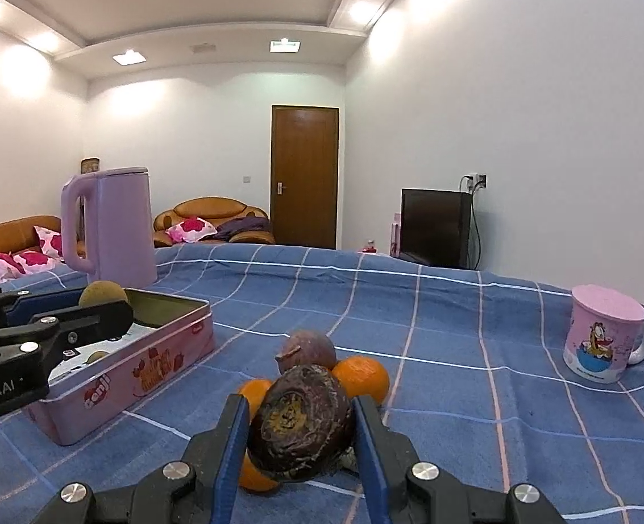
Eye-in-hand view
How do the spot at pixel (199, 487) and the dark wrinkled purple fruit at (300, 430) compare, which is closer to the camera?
The spot at pixel (199, 487)

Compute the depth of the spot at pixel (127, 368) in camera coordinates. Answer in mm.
227 millimetres

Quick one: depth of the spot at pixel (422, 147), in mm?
2313 millimetres

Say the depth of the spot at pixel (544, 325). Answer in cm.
38.5 centimetres

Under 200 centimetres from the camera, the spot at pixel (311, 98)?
No

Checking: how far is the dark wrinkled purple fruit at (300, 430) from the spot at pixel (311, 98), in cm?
482.6 centimetres

